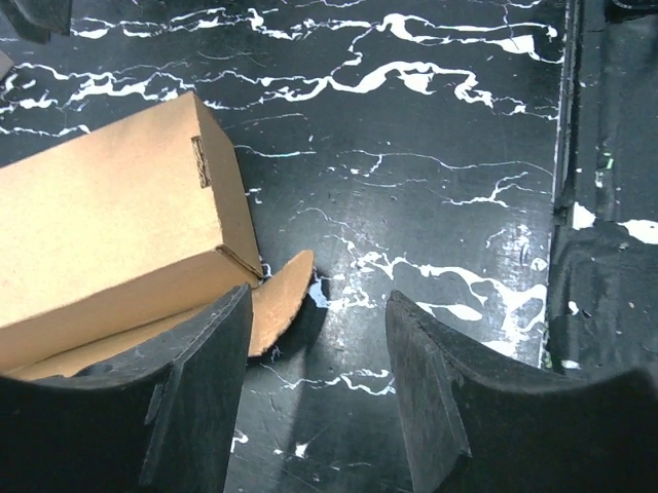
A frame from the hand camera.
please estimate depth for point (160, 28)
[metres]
Approximately 0.303 metres.
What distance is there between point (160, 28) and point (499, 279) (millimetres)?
I get 298 millimetres.
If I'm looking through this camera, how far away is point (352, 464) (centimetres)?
Roughly 17.9 centimetres from the viewpoint.
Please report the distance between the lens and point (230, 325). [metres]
It's about 0.119 metres away.
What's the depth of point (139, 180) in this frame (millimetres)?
I'd say 190 millimetres.
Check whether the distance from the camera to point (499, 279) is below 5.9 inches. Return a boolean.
False
